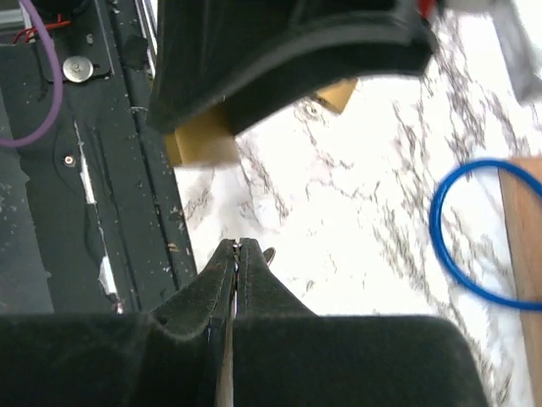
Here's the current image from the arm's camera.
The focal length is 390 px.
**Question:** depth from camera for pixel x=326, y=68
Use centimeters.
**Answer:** about 20.2 cm

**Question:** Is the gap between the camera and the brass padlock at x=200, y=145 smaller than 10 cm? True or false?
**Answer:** false

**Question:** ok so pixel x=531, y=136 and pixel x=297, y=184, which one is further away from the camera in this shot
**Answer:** pixel x=531, y=136

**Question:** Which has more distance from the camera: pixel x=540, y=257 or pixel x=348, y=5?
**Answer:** pixel x=540, y=257

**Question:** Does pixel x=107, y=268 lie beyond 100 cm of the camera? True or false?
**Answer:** false

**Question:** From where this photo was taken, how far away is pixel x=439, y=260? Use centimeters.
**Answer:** about 50.5 cm

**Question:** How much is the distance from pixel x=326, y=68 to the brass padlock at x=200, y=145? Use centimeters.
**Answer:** about 7.7 cm

